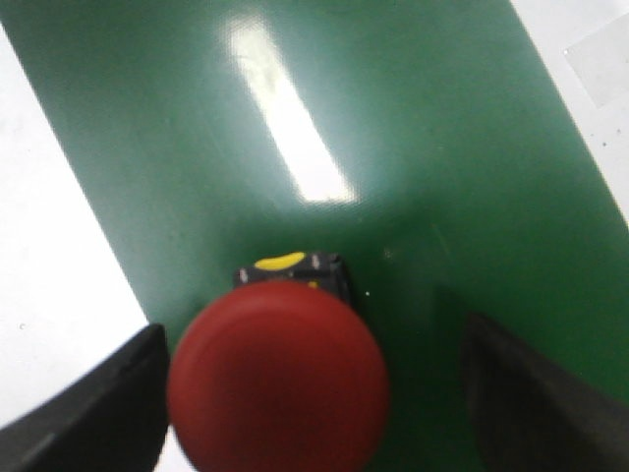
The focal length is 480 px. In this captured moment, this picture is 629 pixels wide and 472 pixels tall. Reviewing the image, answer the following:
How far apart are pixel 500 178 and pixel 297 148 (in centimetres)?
6.5

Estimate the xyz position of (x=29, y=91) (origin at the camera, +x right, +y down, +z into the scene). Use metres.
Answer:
(-0.136, -0.064, 0.236)

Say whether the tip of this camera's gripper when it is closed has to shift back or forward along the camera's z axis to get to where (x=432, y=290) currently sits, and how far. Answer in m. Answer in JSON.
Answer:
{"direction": "forward", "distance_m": 0.037}

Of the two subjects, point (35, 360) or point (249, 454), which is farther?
point (35, 360)

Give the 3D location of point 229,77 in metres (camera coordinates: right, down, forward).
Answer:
(-0.027, -0.048, 0.159)

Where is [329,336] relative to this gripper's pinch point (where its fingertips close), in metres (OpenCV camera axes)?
(0.000, -0.013, -0.033)

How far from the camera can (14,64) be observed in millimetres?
237

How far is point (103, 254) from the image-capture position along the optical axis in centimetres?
23.3

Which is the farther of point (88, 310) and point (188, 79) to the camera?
point (88, 310)

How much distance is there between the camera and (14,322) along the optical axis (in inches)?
9.26

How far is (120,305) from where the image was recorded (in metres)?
0.233

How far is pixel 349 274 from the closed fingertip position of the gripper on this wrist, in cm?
4.3

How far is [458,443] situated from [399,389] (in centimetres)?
2.4

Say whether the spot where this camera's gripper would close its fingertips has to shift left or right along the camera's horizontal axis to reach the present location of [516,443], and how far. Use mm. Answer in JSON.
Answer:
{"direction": "right", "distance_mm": 34}

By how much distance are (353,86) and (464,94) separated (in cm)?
3.5

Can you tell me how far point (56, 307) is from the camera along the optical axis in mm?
234

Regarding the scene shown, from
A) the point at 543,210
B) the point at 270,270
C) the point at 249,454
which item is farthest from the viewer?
the point at 543,210

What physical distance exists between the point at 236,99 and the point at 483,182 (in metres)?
0.083

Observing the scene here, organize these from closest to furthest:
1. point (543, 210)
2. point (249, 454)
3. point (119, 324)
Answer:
point (249, 454)
point (543, 210)
point (119, 324)

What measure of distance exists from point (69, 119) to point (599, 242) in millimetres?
172

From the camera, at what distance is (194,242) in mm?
159

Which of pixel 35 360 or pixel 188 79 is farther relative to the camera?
pixel 35 360

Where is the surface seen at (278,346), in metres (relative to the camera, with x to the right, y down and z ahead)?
(-0.006, 0.021, 0.083)

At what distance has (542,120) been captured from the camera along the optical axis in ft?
0.497

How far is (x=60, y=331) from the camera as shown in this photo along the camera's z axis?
234 millimetres

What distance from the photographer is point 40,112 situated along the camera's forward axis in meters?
0.235

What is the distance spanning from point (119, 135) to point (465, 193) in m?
0.114
